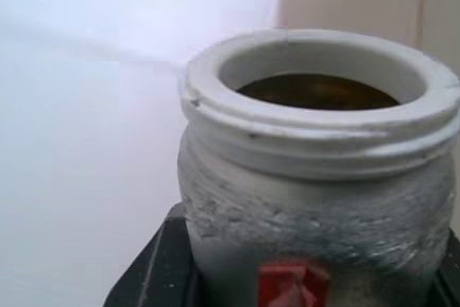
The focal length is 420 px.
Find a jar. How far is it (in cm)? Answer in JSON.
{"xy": [344, 190], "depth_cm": 5.4}
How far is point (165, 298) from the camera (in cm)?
6.2
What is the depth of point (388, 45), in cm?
6.7
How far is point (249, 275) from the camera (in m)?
0.060
